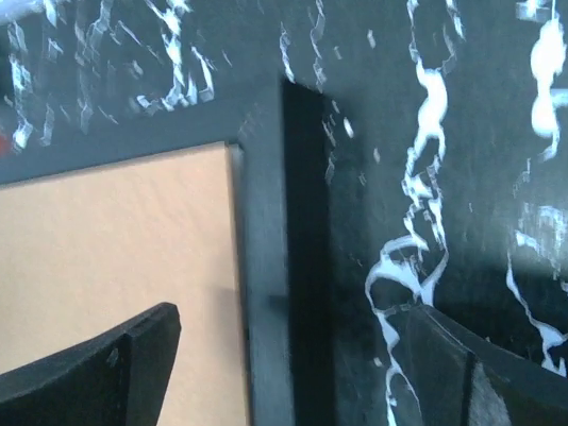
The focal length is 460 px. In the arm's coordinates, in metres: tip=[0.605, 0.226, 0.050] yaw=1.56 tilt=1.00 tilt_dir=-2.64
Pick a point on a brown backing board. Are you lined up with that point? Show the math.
Brown backing board: pixel (86, 244)
Where the gripper would land, going straight down: (314, 308)
Offset right in the image ≈ -0.124 m
Offset up in the image ≈ 0.023 m
Image right, in the arm's axes = (cos(yaw), sin(yaw)) = (cos(1.56), sin(1.56)) = (0.011, 1.000)
Image up, in the arm's axes = (-sin(yaw), cos(yaw)) = (-1.000, 0.011)
Move = offset right × image right + offset up × image up = -0.124 × (0.011, 1.000) + 0.023 × (-1.000, 0.011) = (-0.024, -0.124) m
New position = tip + move = (0.605, 0.226) + (-0.024, -0.124) = (0.581, 0.102) m
Distance to move = √((-0.024)² + (-0.124)²) = 0.126 m
Lined up (within 0.02 m)? 0.126 ≥ 0.02, so no
